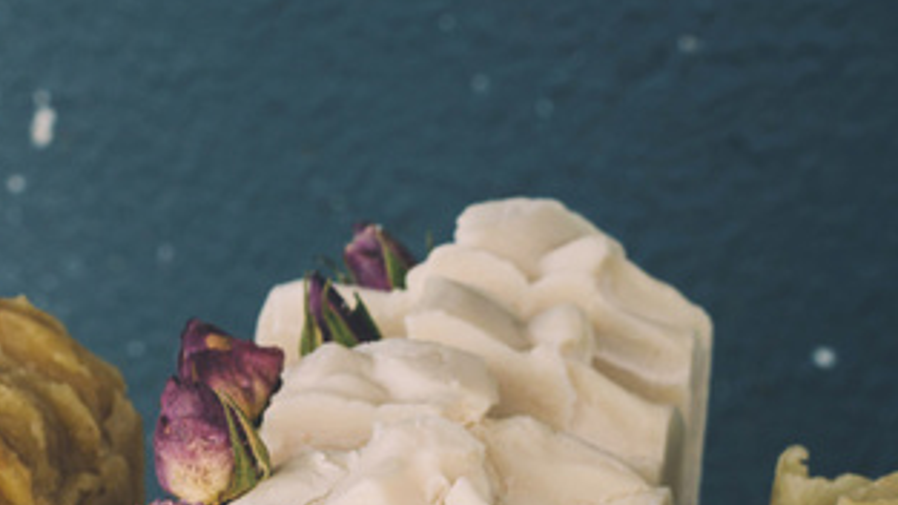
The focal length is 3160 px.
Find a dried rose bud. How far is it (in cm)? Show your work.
Position in the image: (205, 446)
Endpoints: (170, 377), (236, 494)
Size in pixels = √((236 − 170)² + (494 − 377)²) = 134 px
Real size ≈ 2.0 cm
Depth = focal length × real size / size in pixels = 3160 × 2.0 / 134 = 47.2 cm
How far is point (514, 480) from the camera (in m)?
0.46
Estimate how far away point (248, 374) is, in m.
0.48
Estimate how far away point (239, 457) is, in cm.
45.9
